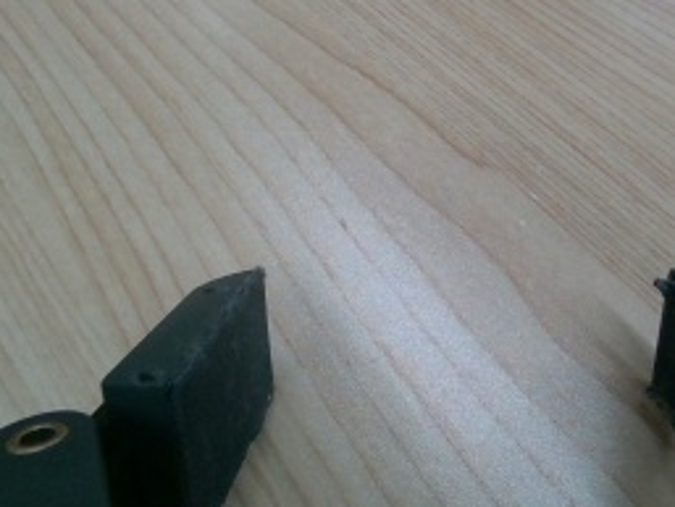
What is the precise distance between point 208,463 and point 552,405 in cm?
6.0

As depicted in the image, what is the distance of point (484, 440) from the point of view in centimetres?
9.6

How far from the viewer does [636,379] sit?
9.8 centimetres

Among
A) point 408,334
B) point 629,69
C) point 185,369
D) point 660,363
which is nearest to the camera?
point 185,369

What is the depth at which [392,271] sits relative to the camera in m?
0.12

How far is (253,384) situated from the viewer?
8.5 centimetres

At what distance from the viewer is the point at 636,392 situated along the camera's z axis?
0.10 m

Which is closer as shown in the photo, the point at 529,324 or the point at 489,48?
the point at 529,324

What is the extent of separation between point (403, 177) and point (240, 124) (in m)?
0.04

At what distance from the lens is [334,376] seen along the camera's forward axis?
0.346 ft

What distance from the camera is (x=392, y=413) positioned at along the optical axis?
0.10 meters

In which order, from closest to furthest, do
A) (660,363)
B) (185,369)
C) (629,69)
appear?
(185,369) < (660,363) < (629,69)

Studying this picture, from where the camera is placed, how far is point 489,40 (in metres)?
0.15

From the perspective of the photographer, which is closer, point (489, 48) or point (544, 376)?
point (544, 376)

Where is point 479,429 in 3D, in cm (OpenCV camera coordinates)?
(2.5, 3.1, 9.7)

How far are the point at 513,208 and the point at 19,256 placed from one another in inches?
4.11

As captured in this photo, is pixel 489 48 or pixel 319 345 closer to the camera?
pixel 319 345

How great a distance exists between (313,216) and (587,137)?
0.217 ft

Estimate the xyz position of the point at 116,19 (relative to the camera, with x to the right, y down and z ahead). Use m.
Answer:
(-0.059, -0.064, 0.168)

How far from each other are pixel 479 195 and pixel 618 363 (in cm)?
4.6

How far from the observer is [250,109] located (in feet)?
0.47

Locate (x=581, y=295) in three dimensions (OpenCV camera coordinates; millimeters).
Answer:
(48, 8, 107)

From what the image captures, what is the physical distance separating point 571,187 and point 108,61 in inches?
4.78
